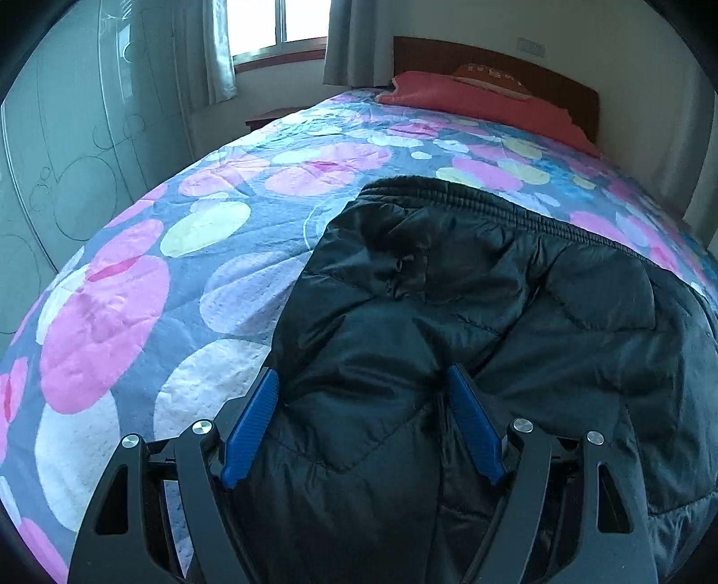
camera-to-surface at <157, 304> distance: 16.5 cm
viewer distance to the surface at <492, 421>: 7.2 cm
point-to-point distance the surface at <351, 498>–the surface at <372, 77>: 157.0 cm
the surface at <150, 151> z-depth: 127.0 cm
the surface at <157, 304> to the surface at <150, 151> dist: 201.1 cm
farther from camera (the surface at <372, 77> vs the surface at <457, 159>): the surface at <372, 77>
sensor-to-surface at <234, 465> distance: 6.2 cm
